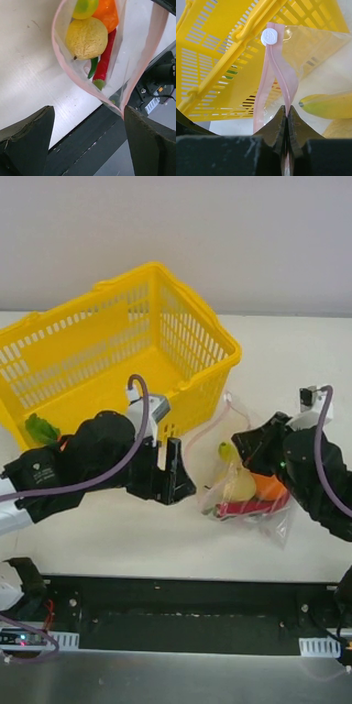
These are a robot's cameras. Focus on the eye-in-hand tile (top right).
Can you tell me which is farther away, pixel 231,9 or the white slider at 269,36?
pixel 231,9
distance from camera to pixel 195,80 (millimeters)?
498
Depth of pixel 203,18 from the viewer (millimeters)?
511
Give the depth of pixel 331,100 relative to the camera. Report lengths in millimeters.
236
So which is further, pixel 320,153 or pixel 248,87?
pixel 248,87
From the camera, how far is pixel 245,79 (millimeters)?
330
